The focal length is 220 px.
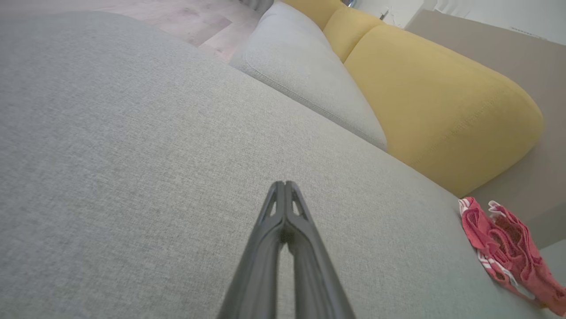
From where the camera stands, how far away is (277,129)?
298 millimetres

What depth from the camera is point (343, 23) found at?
1.87 metres

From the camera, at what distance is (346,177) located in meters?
0.30

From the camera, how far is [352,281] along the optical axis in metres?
0.20

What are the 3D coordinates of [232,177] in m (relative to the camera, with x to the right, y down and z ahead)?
(-0.047, 0.007, 0.203)

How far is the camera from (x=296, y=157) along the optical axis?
0.898 feet

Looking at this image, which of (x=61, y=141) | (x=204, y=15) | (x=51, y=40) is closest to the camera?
(x=61, y=141)

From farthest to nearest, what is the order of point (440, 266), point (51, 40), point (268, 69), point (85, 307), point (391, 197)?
point (268, 69), point (391, 197), point (440, 266), point (51, 40), point (85, 307)

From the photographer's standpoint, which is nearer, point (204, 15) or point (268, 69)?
point (268, 69)

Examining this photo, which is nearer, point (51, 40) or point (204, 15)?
point (51, 40)

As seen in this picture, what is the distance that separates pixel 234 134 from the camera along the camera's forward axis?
24.4cm

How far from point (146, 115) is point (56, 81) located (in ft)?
0.26

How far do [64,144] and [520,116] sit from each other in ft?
3.01

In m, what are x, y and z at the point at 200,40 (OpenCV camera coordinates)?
(-0.530, -0.827, 1.362)

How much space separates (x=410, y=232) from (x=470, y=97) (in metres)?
0.56

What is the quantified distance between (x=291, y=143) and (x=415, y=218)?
223 mm

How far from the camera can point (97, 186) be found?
0.14m

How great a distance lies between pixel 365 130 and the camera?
0.67 metres

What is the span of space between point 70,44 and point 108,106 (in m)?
0.12

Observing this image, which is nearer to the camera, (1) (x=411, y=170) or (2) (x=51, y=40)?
(2) (x=51, y=40)

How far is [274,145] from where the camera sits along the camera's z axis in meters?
0.27

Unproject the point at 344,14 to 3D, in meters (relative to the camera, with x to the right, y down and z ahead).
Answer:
(0.571, -1.428, 1.959)

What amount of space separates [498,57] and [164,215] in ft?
4.41
